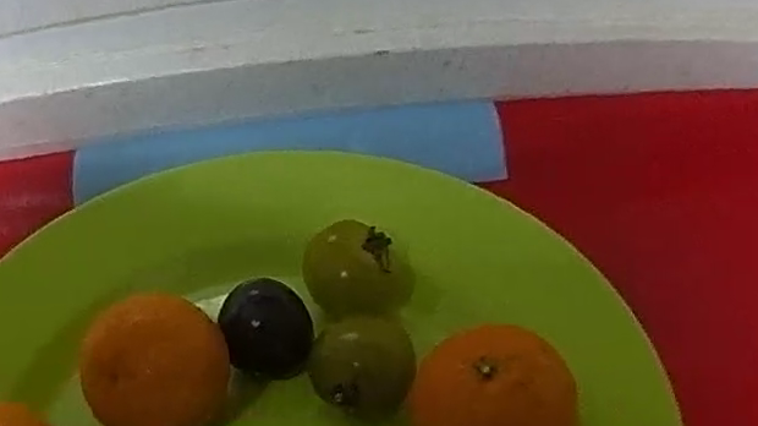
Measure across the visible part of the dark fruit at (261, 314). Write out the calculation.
Real size: about 2.9 cm
Edges: (249, 280), (285, 378)
Size in pixels = sqrt((285 - 249)^2 + (378 - 280)^2) = 104 px
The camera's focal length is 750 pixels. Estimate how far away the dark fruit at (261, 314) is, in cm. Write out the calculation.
Distance from the camera = focal length * real size / size in pixels = 750 * 2.9 / 104 = 20.9 cm
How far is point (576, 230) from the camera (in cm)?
23.7
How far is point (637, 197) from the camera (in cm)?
24.2
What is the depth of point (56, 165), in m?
0.271
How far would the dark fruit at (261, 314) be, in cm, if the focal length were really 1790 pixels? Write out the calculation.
Distance from the camera = focal length * real size / size in pixels = 1790 * 2.9 / 104 = 49.9 cm
